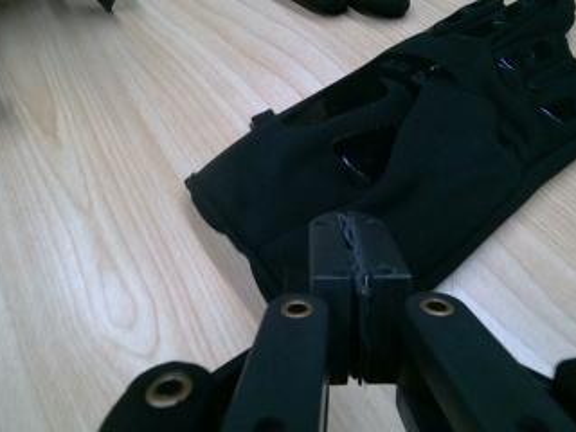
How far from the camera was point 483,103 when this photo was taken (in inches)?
6.52

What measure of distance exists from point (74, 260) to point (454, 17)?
21.0 cm

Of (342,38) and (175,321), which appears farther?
(342,38)

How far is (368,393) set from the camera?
0.12 metres

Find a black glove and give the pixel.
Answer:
[434, 135]

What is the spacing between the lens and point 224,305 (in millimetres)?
139

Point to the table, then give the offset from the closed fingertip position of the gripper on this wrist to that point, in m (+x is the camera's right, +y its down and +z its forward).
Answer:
(65, 270), offset (-0.098, 0.012, 0.038)

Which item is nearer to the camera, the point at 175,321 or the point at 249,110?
the point at 175,321

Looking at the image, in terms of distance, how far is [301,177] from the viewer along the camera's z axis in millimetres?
140

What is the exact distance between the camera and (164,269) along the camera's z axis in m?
0.15

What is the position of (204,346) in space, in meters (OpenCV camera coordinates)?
(-0.028, 0.044, 0.133)

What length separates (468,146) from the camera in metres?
0.15

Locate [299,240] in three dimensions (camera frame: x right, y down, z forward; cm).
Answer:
(0.4, 0.8, 12.6)

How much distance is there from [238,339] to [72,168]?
107 millimetres

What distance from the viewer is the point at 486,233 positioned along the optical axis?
142mm

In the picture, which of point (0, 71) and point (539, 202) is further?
point (0, 71)

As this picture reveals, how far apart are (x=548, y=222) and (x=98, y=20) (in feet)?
0.82

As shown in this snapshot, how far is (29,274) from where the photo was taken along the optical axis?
0.492 feet

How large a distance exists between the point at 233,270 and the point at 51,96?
0.14 metres
